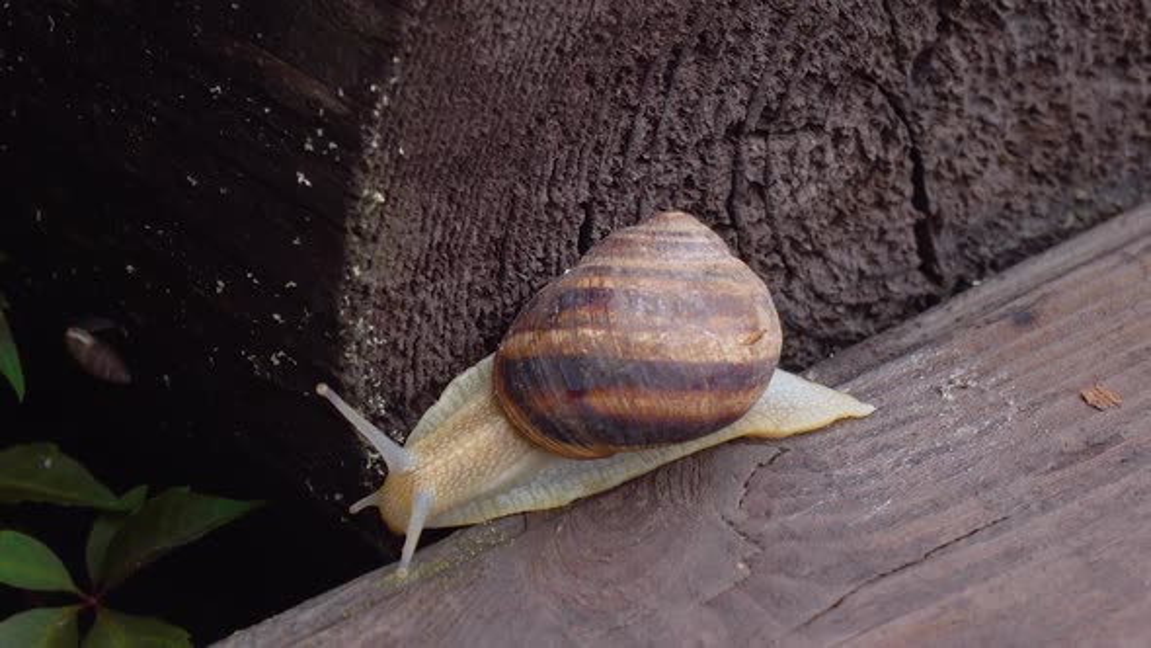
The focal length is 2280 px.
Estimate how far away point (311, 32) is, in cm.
27.3
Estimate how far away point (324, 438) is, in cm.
31.2
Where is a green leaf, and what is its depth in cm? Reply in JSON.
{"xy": [164, 529], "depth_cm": 31.3}
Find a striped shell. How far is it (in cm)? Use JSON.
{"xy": [640, 344], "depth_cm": 29.5}
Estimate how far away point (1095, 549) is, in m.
0.28
